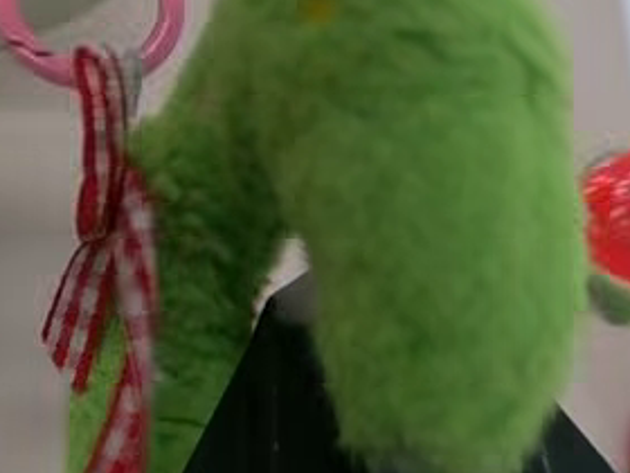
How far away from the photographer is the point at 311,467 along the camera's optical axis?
0.063 metres

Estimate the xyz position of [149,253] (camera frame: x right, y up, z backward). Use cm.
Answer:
(-1.8, -0.2, -9.5)

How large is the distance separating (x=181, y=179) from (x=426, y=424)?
45 mm

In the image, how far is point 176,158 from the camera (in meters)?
0.095

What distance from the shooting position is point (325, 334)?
65mm

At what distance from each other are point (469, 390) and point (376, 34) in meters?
0.025

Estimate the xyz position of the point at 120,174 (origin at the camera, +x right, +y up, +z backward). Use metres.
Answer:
(-0.023, 0.007, -0.104)

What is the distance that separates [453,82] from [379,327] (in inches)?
0.67

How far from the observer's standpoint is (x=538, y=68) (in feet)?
0.202

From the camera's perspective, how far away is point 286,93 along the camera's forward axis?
6.5 centimetres

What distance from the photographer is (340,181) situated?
6.1cm

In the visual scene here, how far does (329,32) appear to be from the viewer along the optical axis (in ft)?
0.203

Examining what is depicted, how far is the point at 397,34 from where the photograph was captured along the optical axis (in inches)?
2.33

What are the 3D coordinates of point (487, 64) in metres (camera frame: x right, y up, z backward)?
(0.011, 0.011, -0.059)

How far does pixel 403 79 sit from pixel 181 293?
45 millimetres

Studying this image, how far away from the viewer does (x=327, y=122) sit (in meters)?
0.061
